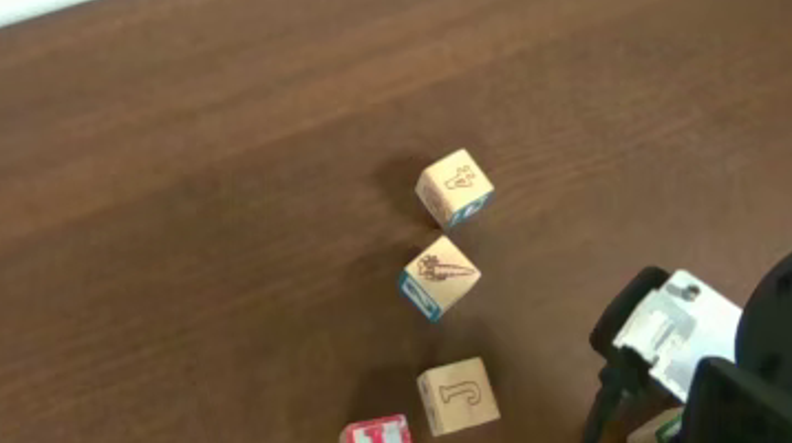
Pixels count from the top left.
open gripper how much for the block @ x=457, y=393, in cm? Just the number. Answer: 3.5
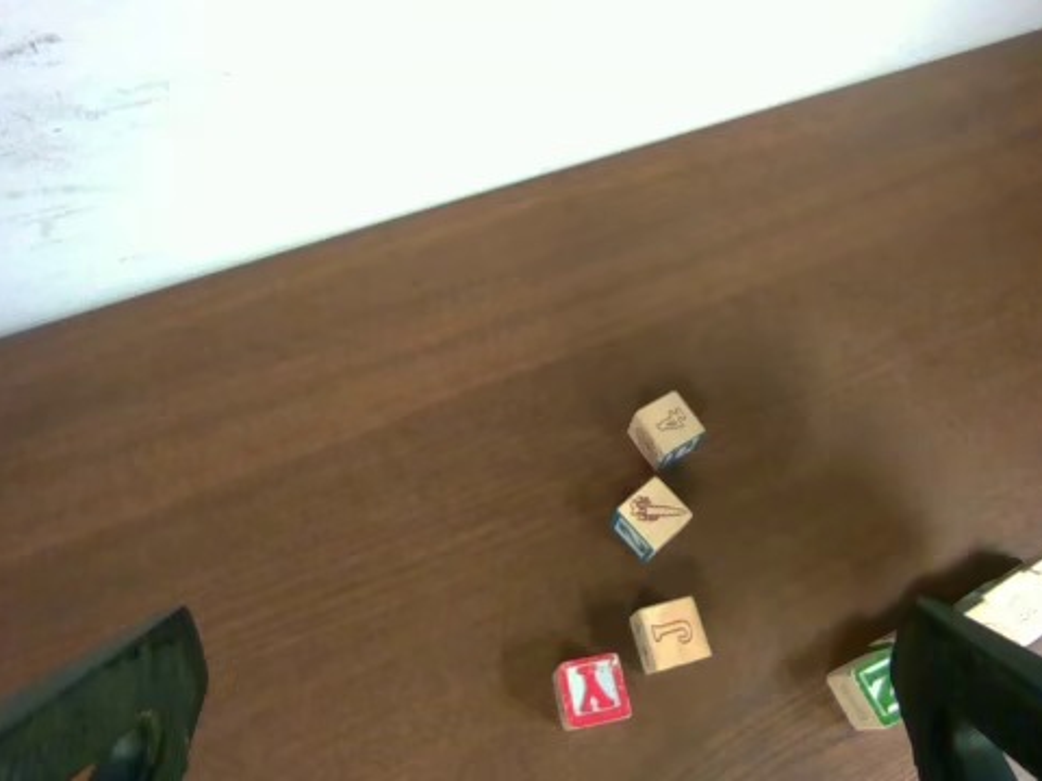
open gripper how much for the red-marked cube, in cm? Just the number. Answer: 3.3
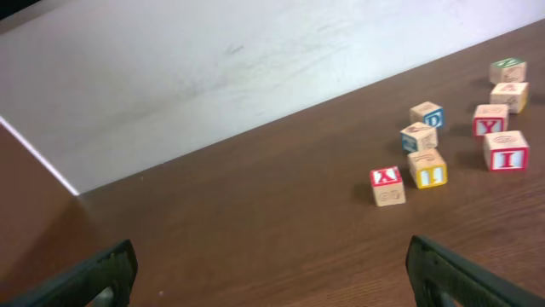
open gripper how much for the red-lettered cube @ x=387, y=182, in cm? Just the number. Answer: 3.1
